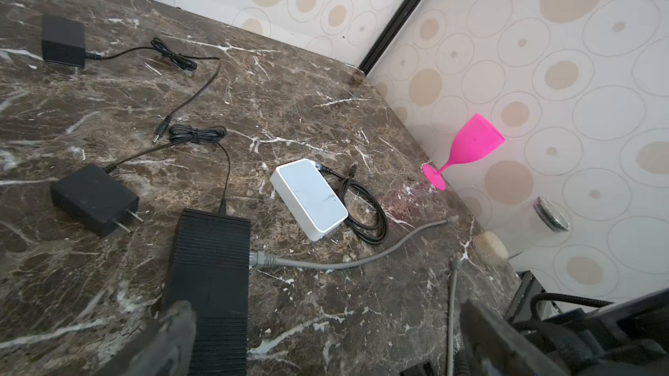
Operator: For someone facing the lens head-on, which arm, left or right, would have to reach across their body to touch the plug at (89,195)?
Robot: Left.
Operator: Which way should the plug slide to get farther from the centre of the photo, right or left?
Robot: Left.
